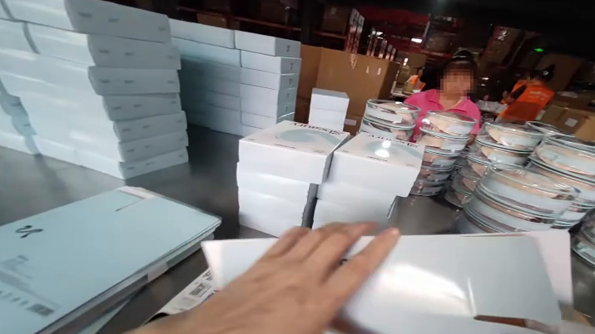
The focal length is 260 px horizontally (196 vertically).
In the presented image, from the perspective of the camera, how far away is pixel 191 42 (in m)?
1.008

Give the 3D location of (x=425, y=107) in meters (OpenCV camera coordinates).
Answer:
(0.660, -0.414, 1.272)

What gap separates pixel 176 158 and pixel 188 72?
495 mm

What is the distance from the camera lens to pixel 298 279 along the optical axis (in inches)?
6.60

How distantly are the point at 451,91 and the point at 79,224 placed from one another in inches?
51.75

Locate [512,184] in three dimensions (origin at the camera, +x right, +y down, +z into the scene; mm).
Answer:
(374, 39, 389)

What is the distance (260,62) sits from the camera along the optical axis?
94.5cm

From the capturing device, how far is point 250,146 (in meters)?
0.434

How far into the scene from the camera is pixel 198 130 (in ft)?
4.220

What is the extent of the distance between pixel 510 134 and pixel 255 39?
839 mm

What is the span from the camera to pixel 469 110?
1.223m

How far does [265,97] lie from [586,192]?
1000 millimetres

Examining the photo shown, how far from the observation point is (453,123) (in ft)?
2.034

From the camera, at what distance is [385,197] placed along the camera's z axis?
41.7 centimetres

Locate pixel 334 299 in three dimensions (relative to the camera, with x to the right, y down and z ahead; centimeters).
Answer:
(2.3, 10.8, 15.6)

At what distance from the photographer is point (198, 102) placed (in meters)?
1.200

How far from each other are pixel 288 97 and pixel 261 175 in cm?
70.1
